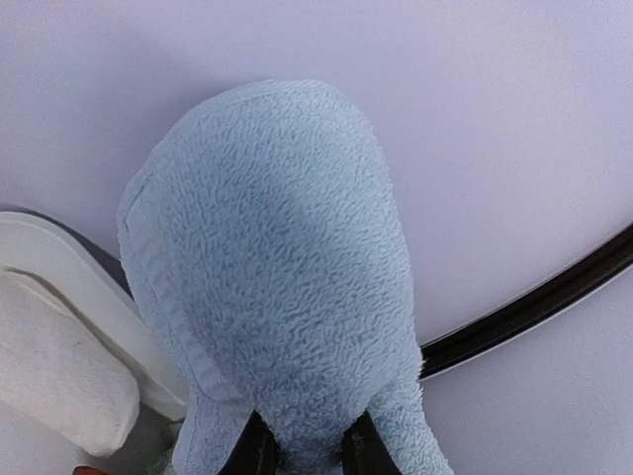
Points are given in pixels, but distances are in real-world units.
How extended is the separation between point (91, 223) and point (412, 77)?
8.32 inches

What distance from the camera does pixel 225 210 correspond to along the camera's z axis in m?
0.088

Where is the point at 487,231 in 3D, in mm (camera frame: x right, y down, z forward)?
(141, -6, 241)

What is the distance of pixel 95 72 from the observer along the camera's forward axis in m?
0.127

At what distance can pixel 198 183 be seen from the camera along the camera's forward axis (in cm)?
9.1

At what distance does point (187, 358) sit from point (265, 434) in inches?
1.59

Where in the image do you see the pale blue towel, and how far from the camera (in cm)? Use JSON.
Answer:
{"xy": [277, 267], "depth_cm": 8.3}

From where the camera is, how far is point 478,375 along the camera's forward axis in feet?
1.138

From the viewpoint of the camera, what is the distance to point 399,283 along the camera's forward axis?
87 millimetres

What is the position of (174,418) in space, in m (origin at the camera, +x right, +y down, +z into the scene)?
(-0.091, 0.124, 0.199)

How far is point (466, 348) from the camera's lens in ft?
1.187

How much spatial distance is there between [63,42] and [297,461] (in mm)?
186

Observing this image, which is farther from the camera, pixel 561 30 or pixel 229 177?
pixel 561 30

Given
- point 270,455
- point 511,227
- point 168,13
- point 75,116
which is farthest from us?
point 511,227

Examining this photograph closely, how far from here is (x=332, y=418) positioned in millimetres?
71

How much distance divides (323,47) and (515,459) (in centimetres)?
41.0

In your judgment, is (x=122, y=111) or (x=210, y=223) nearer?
(x=210, y=223)

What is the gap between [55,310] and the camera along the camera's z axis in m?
0.166
